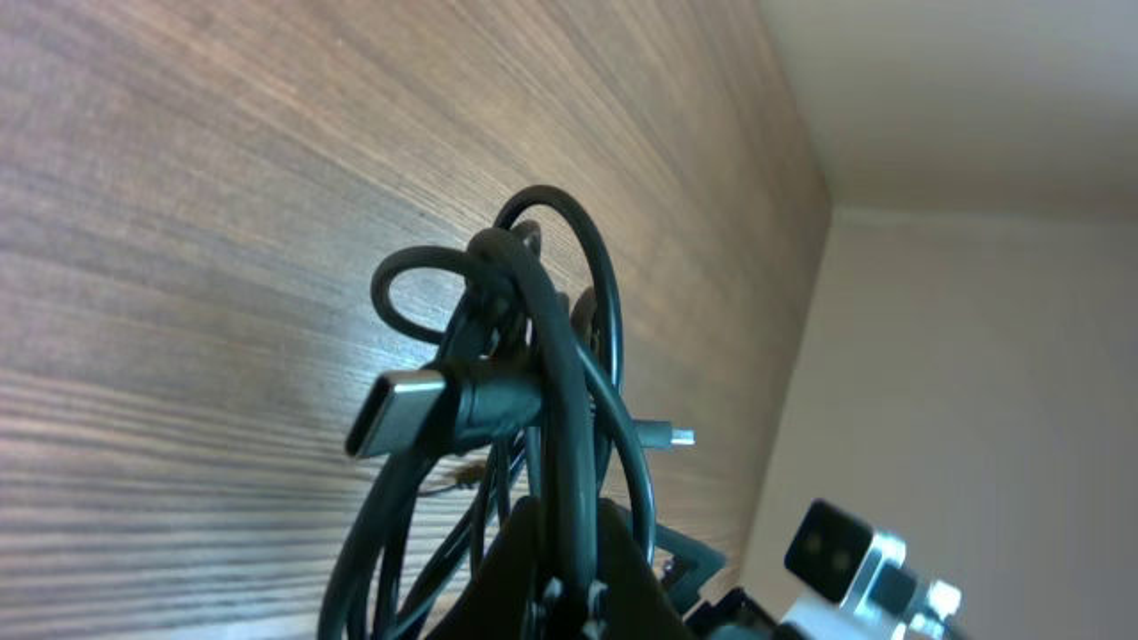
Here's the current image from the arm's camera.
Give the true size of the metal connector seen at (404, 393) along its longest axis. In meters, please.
0.016
